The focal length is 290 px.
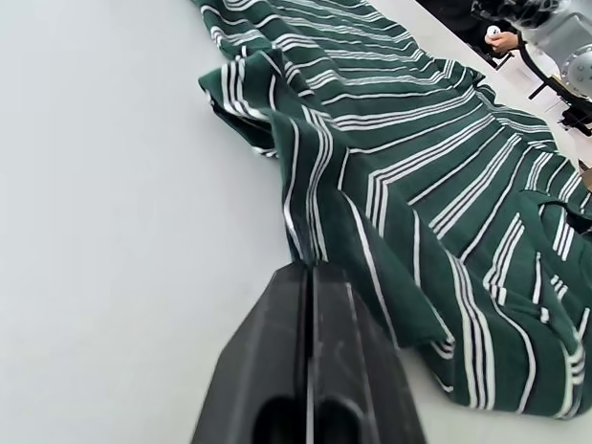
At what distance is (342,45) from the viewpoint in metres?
0.249

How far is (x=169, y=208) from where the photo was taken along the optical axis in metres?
0.107

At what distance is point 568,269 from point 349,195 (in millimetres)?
188

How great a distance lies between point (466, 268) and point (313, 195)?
0.082 m

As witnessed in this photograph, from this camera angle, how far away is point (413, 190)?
0.165 m

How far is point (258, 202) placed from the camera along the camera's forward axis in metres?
0.129

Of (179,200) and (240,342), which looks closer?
(240,342)

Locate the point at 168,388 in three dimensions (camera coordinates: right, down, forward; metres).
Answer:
(-0.035, 0.045, 0.077)

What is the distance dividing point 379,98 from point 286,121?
0.122 m

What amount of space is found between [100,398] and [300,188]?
85mm

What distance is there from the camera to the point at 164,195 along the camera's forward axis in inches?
4.30

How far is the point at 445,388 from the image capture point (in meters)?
0.106

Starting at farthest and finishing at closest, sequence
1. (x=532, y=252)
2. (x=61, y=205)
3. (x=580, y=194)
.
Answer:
(x=580, y=194), (x=532, y=252), (x=61, y=205)

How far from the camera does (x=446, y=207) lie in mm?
171

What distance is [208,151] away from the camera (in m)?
0.133

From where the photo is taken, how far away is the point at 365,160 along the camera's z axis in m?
0.138

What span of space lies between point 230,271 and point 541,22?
16.68 inches

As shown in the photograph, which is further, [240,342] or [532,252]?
[532,252]

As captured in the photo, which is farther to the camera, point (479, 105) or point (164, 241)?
point (479, 105)

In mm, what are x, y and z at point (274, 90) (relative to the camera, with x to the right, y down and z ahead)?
(-10, -61, 139)

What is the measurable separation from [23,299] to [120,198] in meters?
0.040

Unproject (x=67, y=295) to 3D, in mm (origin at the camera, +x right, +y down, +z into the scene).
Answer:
(-63, 20, 79)

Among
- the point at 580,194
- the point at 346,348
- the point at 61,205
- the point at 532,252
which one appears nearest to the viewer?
the point at 346,348
